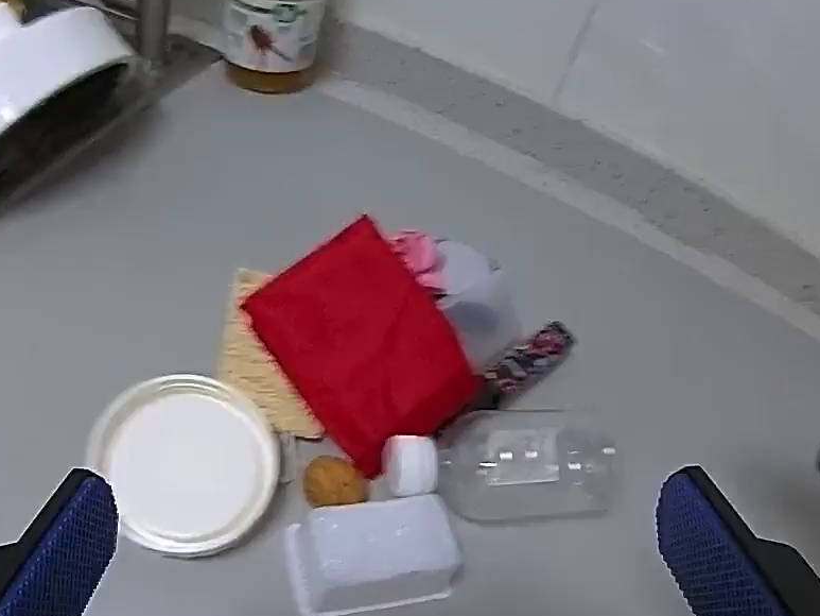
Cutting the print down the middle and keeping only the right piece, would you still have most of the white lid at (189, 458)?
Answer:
No.
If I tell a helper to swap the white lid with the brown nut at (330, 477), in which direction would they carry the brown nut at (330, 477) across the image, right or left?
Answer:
Left.
